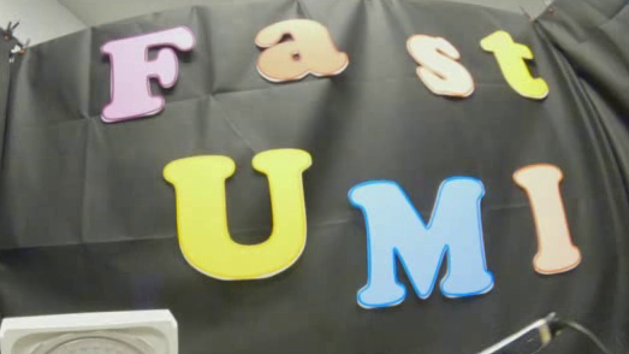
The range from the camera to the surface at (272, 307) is 86 cm.
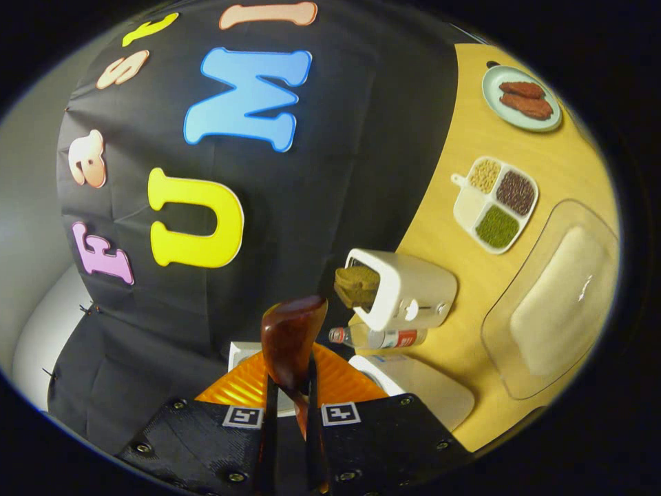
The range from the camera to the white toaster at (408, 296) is 32 cm.
